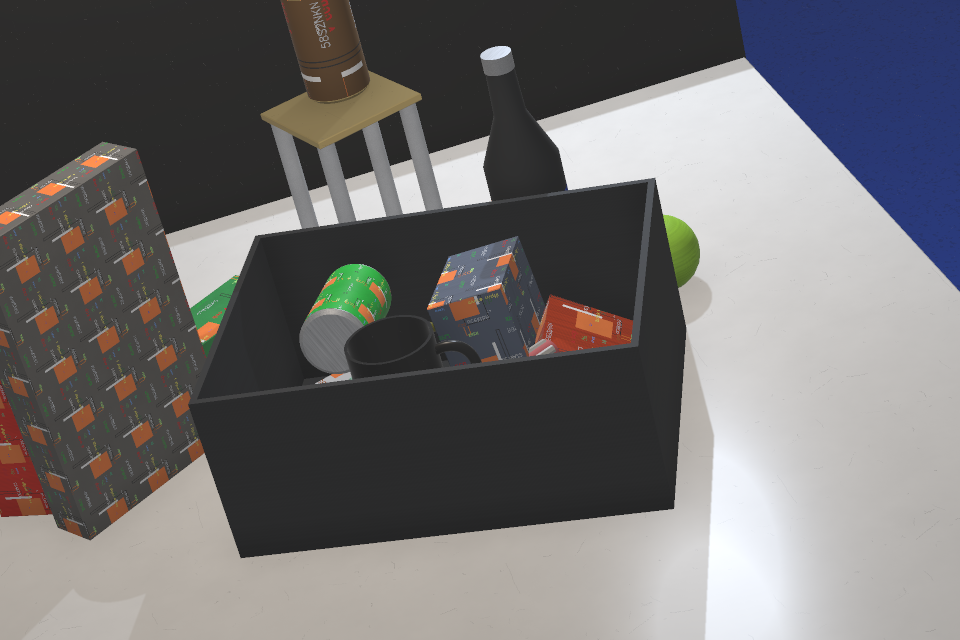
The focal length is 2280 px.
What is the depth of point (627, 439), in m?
1.957
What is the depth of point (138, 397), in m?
2.165
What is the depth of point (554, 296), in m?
2.189
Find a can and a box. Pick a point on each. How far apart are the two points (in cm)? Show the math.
Can: at (343, 315), depth ~ 209.1 cm
Box: at (96, 339), depth ~ 211.4 cm
Offset across the image ~ 23.2 cm
Depth offset = 211.4 - 209.1 = 2.3 cm
Distance = sqrt(offset across the image**2 + depth offset**2) = sqrt(23.2**2 + 2.3**2) = 23.3 cm
